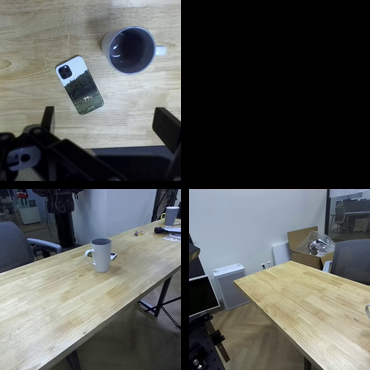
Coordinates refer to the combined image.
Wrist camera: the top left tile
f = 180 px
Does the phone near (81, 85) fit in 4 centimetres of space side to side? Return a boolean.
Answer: false
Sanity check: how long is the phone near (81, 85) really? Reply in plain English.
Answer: At its longest, the phone near (81, 85) measures roughly 15.3 centimetres.
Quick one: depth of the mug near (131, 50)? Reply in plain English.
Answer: The z-distance from the camera to the mug near (131, 50) is 42.9 centimetres.
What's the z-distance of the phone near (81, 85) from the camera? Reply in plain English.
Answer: The phone near (81, 85) sits 47.1 centimetres from the camera.
